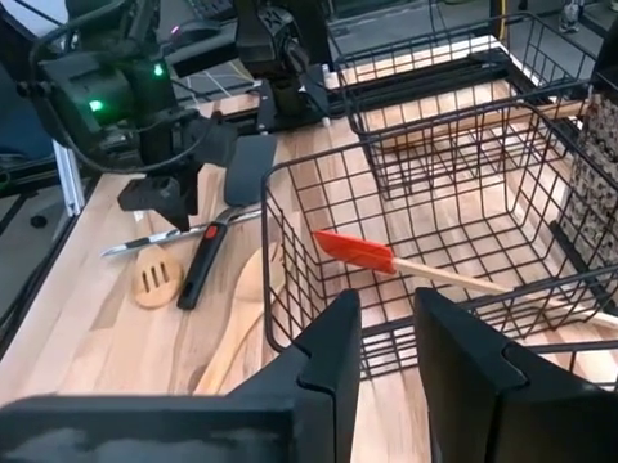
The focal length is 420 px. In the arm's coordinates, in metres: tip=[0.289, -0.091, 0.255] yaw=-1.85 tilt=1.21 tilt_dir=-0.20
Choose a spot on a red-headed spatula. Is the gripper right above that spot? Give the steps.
Red-headed spatula: at (352, 250)
Spot straight below the gripper: below the picture
Gap right in the picture ≈ -0.054 m
Gap up in the picture ≈ 0.230 m
Picture right, in the arm's axes = (cos(yaw), sin(yaw)) = (cos(-1.85), sin(-1.85)) = (-0.276, -0.961)
Picture up, in the arm's axes = (-sin(yaw), cos(yaw)) = (0.961, -0.276)
Move = gap right * picture right + gap up * picture up = -0.054 * (-0.276, -0.961) + 0.230 * (0.961, -0.276) = (0.236, -0.012) m
Target = tip + move = (0.289, -0.091) + (0.236, -0.012) = (0.525, -0.103) m
Distance to move = sqrt(0.236^2 + (-0.012)^2) = 0.236 m
Lined up (within 0.02 m)? 0.236 >= 0.02, so no
